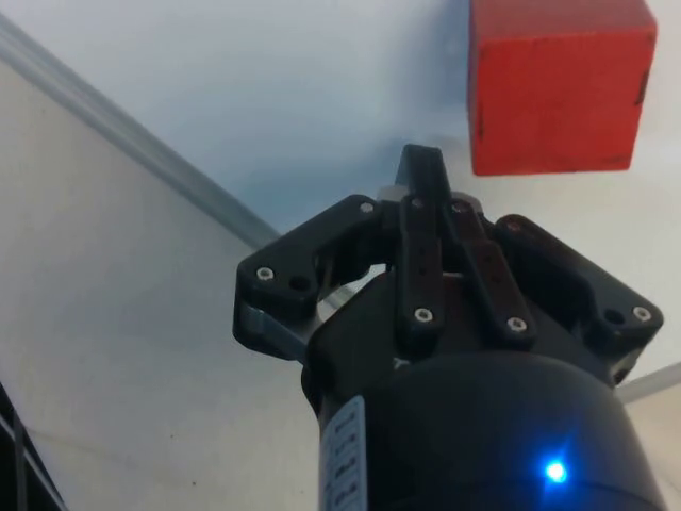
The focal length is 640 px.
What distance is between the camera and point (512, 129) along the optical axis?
199mm

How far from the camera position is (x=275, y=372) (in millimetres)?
413

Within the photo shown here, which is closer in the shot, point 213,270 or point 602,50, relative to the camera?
point 602,50

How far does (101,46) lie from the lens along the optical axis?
259 mm

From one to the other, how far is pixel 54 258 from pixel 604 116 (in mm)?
286

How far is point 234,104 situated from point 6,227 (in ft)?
0.501

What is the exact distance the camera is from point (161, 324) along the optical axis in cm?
38.7

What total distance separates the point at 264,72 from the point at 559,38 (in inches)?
4.90

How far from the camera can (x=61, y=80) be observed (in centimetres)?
27.2

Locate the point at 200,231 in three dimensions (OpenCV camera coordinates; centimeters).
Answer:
(-7.2, -1.8, 32.9)

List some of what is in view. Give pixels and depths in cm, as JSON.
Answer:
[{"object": "cube", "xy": [559, 79], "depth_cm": 18.5}]

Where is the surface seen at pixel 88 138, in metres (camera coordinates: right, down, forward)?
(-0.115, -0.058, 0.295)

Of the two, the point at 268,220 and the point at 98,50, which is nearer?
the point at 98,50

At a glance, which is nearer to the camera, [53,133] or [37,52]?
[37,52]

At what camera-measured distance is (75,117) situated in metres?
0.287

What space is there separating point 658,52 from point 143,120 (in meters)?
0.209

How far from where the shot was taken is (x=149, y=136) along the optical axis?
11.33 inches

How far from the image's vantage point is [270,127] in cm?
27.9
